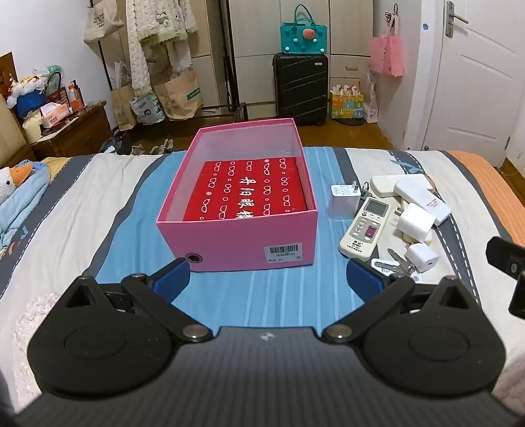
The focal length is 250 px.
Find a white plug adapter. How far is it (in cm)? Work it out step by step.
Pixel: (343, 200)
Opposite edges: (329, 200), (359, 200)
Apparent size = 359 - 329 = 30 px
Actual size ≈ 4.9 cm
Distance from the camera = focal length · actual size / apparent size = 250 · 4.9 / 30 = 40.8 cm
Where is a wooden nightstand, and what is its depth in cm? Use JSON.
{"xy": [72, 131], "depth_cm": 84.6}
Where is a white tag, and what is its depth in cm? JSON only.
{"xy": [398, 262], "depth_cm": 31.9}
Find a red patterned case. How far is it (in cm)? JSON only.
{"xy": [249, 190], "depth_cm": 44.2}
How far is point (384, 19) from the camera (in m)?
1.149
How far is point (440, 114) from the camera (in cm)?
110.9
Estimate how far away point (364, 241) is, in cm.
34.3
